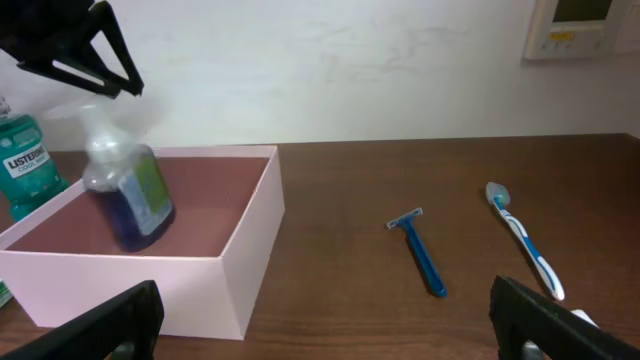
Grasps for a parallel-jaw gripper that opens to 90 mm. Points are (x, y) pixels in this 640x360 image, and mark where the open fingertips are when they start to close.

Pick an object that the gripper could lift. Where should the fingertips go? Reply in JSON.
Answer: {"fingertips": [[503, 234], [531, 235]]}

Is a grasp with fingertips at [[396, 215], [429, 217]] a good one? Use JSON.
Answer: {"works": false, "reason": "slips"}

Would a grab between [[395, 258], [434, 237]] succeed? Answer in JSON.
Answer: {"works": true}

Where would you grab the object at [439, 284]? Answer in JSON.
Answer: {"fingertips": [[402, 250], [433, 251]]}

